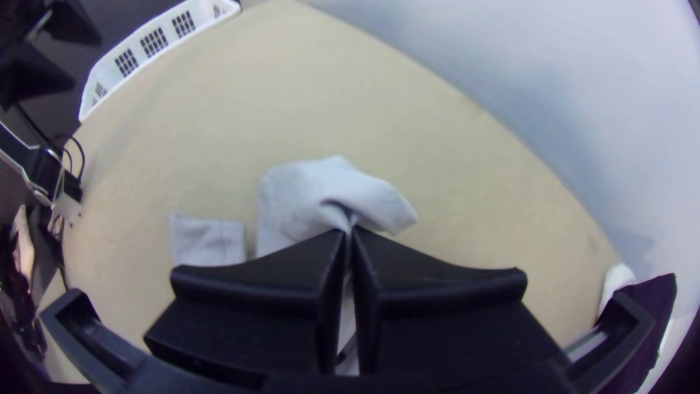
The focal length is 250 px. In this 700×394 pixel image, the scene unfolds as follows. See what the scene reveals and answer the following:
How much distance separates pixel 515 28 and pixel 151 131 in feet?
2.137

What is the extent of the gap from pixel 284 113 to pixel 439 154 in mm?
217

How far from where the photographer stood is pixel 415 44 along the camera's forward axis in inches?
20.44

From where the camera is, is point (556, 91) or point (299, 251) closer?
point (299, 251)

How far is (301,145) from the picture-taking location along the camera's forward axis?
0.311m

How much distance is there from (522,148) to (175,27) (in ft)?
3.647

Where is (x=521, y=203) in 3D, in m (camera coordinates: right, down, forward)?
(0.225, 0.047, 0.271)

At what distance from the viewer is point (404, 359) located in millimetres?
29

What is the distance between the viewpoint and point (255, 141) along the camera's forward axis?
313 millimetres

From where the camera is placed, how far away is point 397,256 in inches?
2.42

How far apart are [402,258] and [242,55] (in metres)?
0.483

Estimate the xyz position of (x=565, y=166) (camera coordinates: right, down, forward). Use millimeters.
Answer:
(437, -1, 370)

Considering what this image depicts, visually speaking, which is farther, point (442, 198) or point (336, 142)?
point (336, 142)

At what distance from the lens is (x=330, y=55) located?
410mm

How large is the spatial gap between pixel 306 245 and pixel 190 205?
267 mm

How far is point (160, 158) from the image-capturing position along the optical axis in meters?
0.299

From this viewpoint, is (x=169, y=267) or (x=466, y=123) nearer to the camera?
(x=169, y=267)

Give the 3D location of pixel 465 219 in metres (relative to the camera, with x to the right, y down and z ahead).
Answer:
(0.132, 0.061, 0.262)

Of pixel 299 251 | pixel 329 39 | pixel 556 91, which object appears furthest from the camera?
pixel 329 39

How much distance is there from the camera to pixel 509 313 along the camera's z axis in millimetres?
35

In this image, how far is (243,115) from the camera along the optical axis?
0.337 m

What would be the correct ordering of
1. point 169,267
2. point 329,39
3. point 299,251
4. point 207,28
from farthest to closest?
point 207,28 > point 329,39 > point 169,267 > point 299,251

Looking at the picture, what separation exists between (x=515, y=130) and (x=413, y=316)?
531 millimetres
